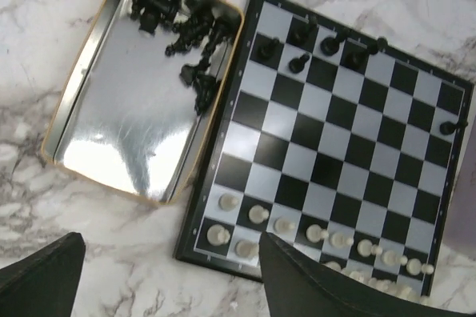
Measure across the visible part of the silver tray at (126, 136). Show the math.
Real size ~ 16.3 cm
Opposite edges: (106, 185), (168, 32)
Size in pixels = sqrt((168 - 106)**2 + (185 - 32)**2) = 165 px
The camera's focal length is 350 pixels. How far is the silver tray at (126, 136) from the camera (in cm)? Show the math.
Depth = focal length * real size / size in pixels = 350 * 16.3 / 165 = 34.6 cm
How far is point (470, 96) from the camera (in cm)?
39.3
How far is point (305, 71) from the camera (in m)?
0.35
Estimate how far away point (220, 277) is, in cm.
34.3
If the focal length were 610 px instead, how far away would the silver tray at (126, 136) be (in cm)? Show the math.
Depth = focal length * real size / size in pixels = 610 * 16.3 / 165 = 60.3 cm
